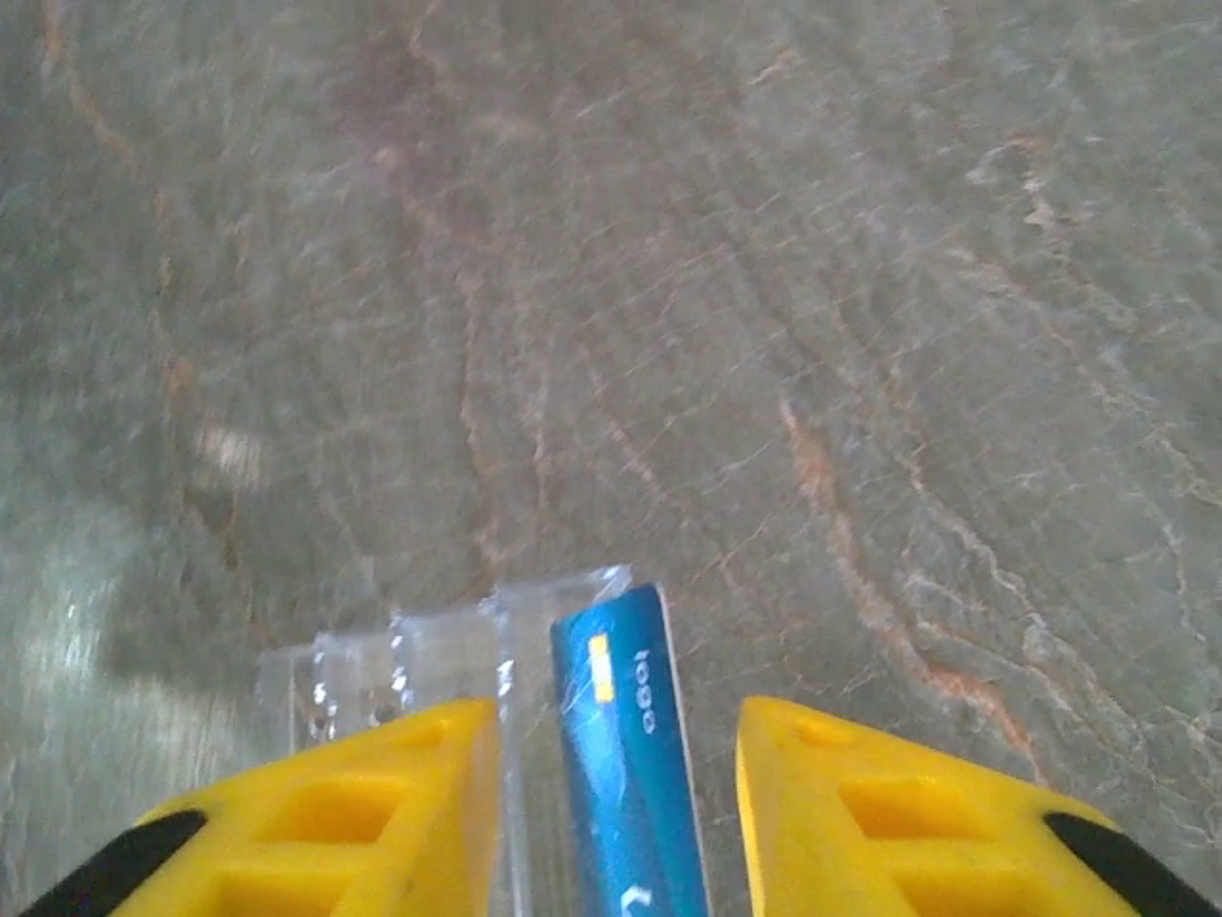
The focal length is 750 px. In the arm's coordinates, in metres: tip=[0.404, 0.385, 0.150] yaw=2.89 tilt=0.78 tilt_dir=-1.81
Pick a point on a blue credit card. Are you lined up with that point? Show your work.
Blue credit card: at (621, 726)
Where the gripper would land, going straight down: (622, 727)
Error right in the picture ≈ 0.000 m
Error up in the picture ≈ 0.001 m
Picture right, in the arm's axes = (cos(yaw), sin(yaw)) = (cos(2.89), sin(2.89)) = (-0.969, 0.249)
Picture up, in the arm's axes = (-sin(yaw), cos(yaw)) = (-0.249, -0.969)
Move = error right × picture right + error up × picture up = 0.000 × (-0.969, 0.249) + 0.001 × (-0.249, -0.969) = (0.000, -0.001) m
New position = tip + move = (0.404, 0.385) + (0.000, -0.001) = (0.404, 0.384) m
Distance to move = √(0.000² + (-0.001)²) = 0.001 m
Lined up (within 0.02 m)? 0.001 < 0.02, so yes
